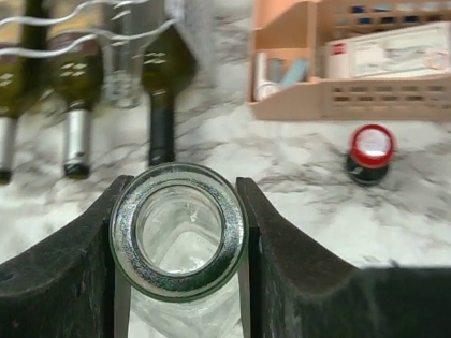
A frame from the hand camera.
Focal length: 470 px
Query: If someone said the red cap seen at (373, 138) is to the right of the bottle seen at (9, 77) in this photo, would they be wrong?
Result: no
Query: Seen from the camera, in which direction would pushing the red cap seen at (373, 138) sideways first bring it nearer to the bottle seen at (9, 77): left or right?
Result: left
